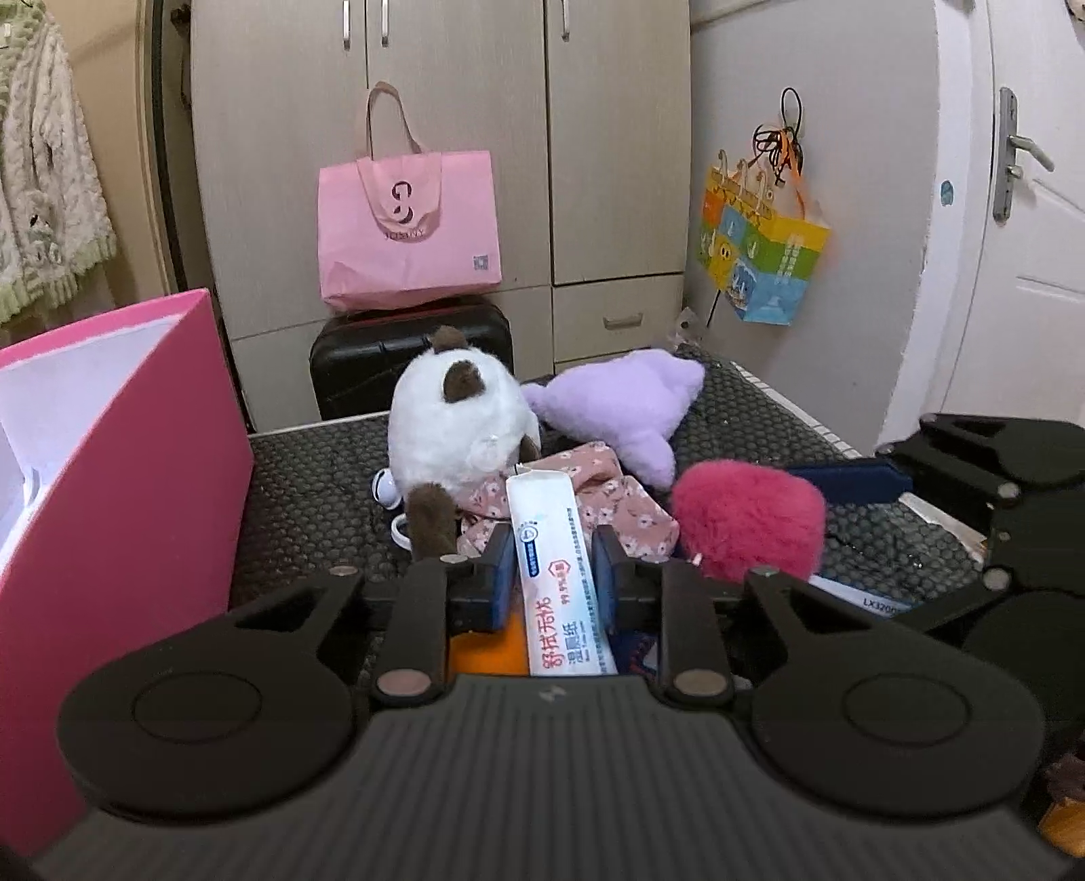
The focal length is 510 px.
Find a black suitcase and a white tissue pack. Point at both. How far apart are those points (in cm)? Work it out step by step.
Black suitcase: at (359, 356), depth ~ 78.4 cm
White tissue pack: at (567, 644), depth ~ 11.6 cm
Offset in the image plane ~ 35.1 cm
Depth offset = 78.4 - 11.6 = 66.8 cm
Distance = sqrt(offset in the image plane**2 + depth offset**2) = sqrt(35.1**2 + 66.8**2) = 75.5 cm
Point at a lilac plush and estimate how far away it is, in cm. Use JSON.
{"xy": [630, 402], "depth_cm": 26.1}
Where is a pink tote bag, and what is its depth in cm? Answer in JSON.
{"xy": [405, 228], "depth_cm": 79.7}
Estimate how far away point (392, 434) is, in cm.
22.1
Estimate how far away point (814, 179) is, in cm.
69.9
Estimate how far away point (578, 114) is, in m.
0.902
